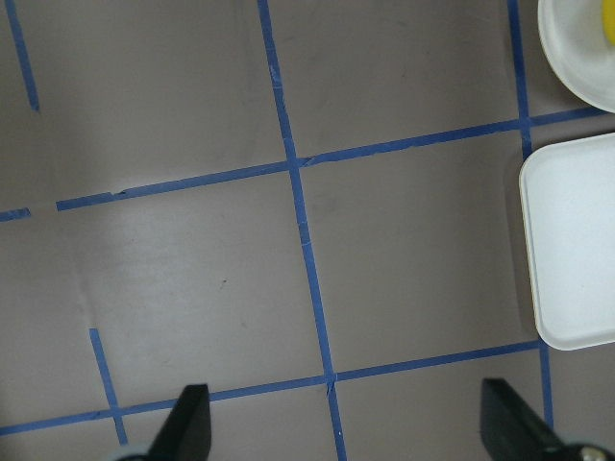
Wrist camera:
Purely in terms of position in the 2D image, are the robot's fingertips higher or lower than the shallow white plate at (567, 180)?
lower

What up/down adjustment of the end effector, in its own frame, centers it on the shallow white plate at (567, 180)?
0.076 m up

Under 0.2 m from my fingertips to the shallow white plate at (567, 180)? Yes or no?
no

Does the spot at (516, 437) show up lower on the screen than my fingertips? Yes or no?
yes

